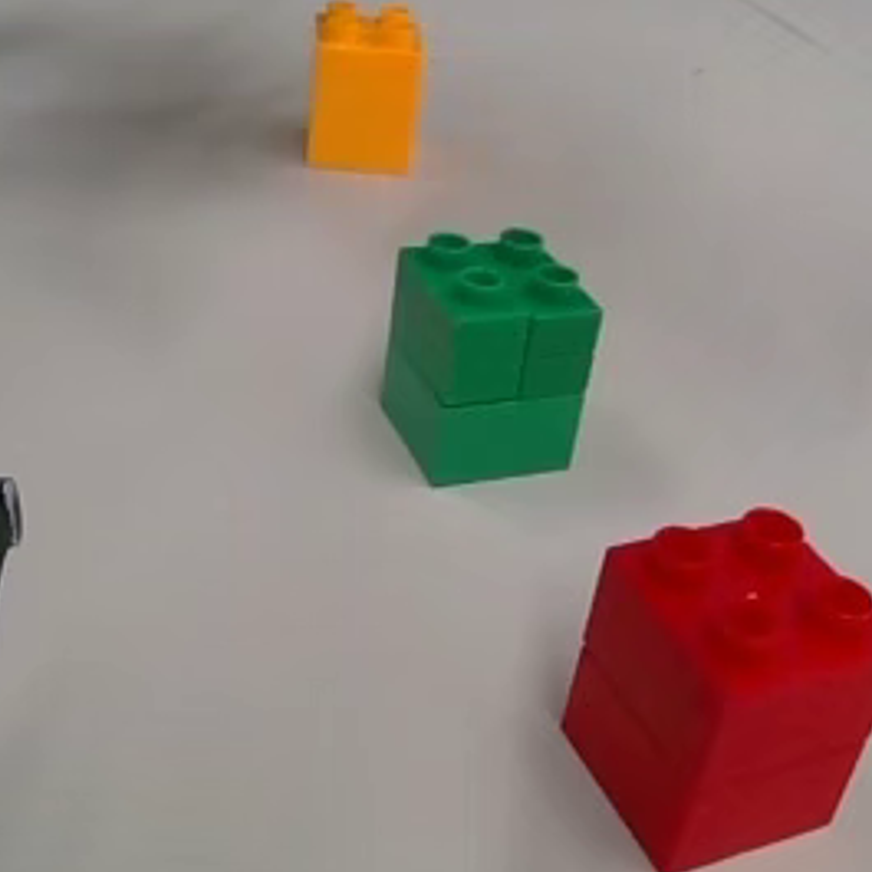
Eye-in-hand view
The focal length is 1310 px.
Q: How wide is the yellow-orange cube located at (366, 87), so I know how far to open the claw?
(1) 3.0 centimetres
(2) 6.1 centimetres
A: 1
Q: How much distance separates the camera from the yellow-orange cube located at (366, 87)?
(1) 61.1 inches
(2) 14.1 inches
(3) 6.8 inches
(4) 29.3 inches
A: 2
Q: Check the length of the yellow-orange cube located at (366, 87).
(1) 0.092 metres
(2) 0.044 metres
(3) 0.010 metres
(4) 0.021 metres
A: 2
